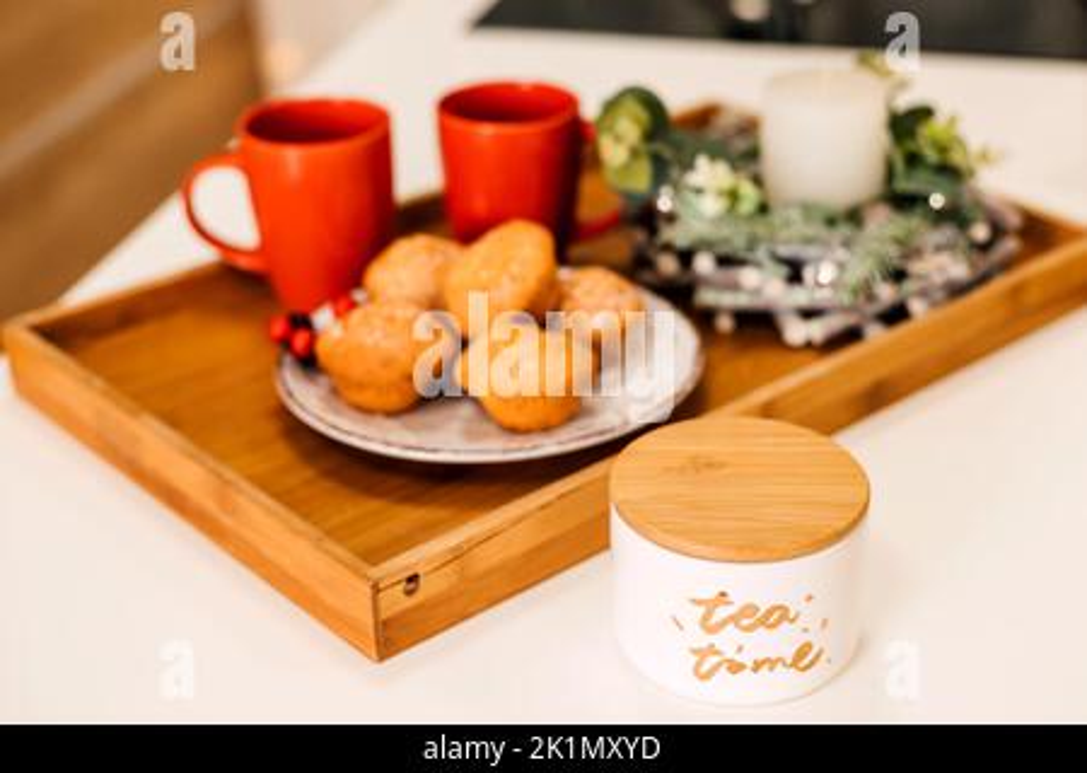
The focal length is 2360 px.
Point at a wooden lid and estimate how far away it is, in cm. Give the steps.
Location: (737, 489)
Opposite edges: (612, 484), (865, 496)
Apparent span = sqrt((865 - 612)**2 + (496 - 484)**2) = 253 px
Actual span ~ 10.6 cm
Depth = focal length * actual span / apparent span = 2360 * 10.6 / 253 = 98.9 cm
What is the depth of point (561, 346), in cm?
110.4
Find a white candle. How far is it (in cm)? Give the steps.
Location: (824, 138)
Opposite edges: (810, 201), (839, 71)
Apparent span = sqrt((839 - 810)**2 + (201 - 71)**2) = 133 px
Actual span ~ 7.1 cm
Depth = focal length * actual span / apparent span = 2360 * 7.1 / 133 = 126.0 cm
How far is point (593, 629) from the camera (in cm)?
103.8
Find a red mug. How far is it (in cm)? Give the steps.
Location: (310, 194)
Opposite edges: (293, 310), (322, 100)
Apparent span = sqrt((322 - 293)**2 + (310 - 100)**2) = 212 px
Actual span ~ 11.0 cm
Depth = focal length * actual span / apparent span = 2360 * 11.0 / 212 = 122.5 cm
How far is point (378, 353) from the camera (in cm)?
110.5
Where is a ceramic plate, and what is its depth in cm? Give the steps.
Location: (479, 431)
Opposite edges: (291, 411), (696, 382)
Apparent span = sqrt((696 - 291)**2 + (411 - 382)**2) = 406 px
Actual span ~ 19.2 cm
Depth = focal length * actual span / apparent span = 2360 * 19.2 / 406 = 111.6 cm
